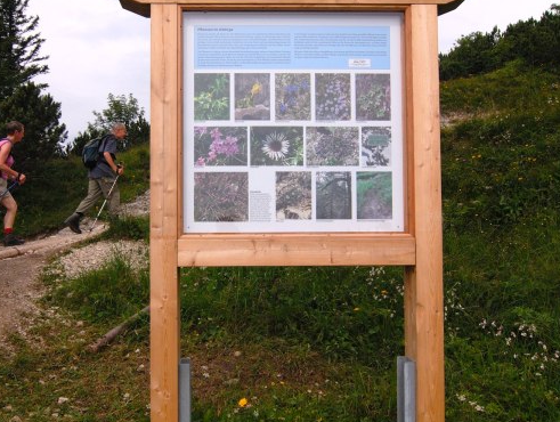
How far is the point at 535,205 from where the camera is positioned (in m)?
6.15

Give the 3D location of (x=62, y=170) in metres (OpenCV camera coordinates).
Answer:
(-5.52, -1.03, 13.31)

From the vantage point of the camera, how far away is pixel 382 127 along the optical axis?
283cm

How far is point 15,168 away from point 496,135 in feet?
31.7

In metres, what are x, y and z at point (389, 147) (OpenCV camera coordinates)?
(0.56, -0.33, 2.83)

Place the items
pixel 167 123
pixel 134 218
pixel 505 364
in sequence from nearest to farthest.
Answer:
pixel 167 123, pixel 505 364, pixel 134 218

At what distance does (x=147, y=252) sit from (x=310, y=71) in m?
4.62

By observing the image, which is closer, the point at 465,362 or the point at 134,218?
the point at 465,362

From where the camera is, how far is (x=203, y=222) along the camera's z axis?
8.86 feet

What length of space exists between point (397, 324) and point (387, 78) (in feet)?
7.22

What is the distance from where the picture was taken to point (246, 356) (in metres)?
4.06

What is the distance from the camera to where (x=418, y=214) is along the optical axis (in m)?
2.77

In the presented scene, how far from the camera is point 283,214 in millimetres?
2742

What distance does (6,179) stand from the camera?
7516 mm

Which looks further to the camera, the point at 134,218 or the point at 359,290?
the point at 134,218

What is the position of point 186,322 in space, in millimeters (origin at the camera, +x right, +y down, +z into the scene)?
(-813, 965, 4600)

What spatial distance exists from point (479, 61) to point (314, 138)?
55.0 ft

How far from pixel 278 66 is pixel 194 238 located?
980mm

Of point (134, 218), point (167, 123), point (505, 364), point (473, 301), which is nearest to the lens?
point (167, 123)

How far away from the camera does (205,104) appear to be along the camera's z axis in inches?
107

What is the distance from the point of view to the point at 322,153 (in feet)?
9.12

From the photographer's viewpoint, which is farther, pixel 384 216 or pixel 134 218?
pixel 134 218

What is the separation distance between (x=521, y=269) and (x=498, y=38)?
16710 mm
